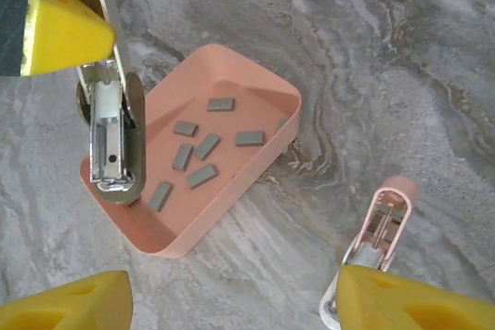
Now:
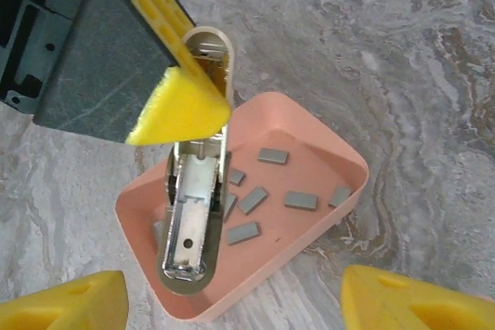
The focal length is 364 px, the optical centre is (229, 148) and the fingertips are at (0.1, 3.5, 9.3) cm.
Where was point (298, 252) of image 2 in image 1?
[252, 182]
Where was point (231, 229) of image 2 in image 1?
[191, 174]
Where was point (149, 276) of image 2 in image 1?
[123, 229]
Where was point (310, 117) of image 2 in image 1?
[249, 63]
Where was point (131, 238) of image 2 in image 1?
[101, 201]
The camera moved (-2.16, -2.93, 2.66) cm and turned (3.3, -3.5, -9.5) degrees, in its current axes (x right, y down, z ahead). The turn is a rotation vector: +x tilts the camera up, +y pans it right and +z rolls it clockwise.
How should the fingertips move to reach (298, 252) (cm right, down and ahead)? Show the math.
Same point in image 1: (252, 182)
Lens distortion: small
Corrected for the turn = (252, 182) rotated by (-3.3, 3.5, 9.5) degrees = (267, 209)
Parallax in y = 209 - 252 = -43 px
Pixels from centre = 209 - 148 = 61 px
Depth = (focal length × move down - pixels from centre × move ahead) / parallax = (364 × (-2.93) - 61 × 2.66) / (-43) = (-1066.52 - 162.26) / (-43) = -1228.78 / (-43) = 28.6 cm
Right of the camera = (x - centre x) × depth / focal length = (298 - 229) × 28.6 / 364 = 5.4 cm
Down from the camera = (y - centre y) × depth / focal length = (252 - 148) × 28.6 / 364 = 8.2 cm
From the fingertips = (right, down, depth) - fingertips = (5.4, 8.2, 28.6) - (0.1, 3.5, 9.3) = (5.3, 4.7, 19.3) cm
Between the fingers? no
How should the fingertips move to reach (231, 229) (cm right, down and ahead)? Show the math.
Same point in image 1: (191, 174)
Lens distortion: small
Corrected for the turn = (191, 174) rotated by (-3.3, 3.5, 9.5) degrees = (208, 190)
Parallax in y = 190 - 229 = -39 px
Pixels from centre = 190 - 148 = 42 px
Depth = (focal length × move down - pixels from centre × move ahead) / parallax = (364 × (-2.93) - 42 × 2.66) / (-39) = (-1066.52 - 111.72) / (-39) = -1178.24 / (-39) = 30.2 cm
Right of the camera = (x - centre x) × depth / focal length = (231 - 229) × 30.2 / 364 = 0.2 cm
Down from the camera = (y - centre y) × depth / focal length = (229 - 148) × 30.2 / 364 = 6.7 cm
From the fingertips = (right, down, depth) - fingertips = (0.2, 6.7, 30.2) - (0.1, 3.5, 9.3) = (0.1, 3.2, 20.9) cm
Between the fingers? no
